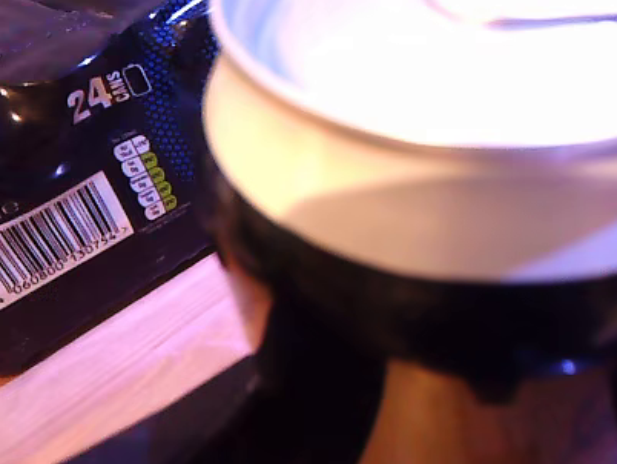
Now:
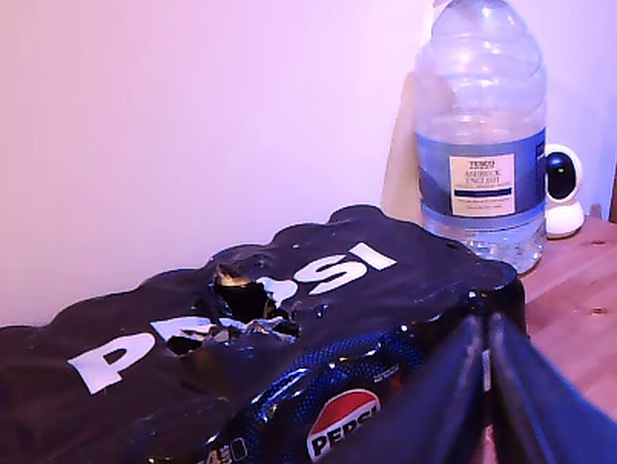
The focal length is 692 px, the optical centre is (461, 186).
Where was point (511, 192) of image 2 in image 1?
out of view
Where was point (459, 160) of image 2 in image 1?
out of view
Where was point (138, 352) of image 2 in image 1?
out of view
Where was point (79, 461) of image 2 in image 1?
out of view
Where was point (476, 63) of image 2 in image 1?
out of view
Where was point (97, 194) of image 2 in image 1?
out of view
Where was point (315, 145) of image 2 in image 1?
out of view
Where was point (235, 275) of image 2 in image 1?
out of view
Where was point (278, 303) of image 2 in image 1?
out of view
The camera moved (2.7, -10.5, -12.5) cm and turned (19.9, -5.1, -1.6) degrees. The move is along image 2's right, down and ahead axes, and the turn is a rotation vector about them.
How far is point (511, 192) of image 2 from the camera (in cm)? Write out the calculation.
Match in image 1: out of view, so can't triangulate
Depth ≈ 77.3 cm
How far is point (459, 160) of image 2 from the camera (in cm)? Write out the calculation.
Match in image 1: out of view, so can't triangulate
Depth ≈ 75.6 cm
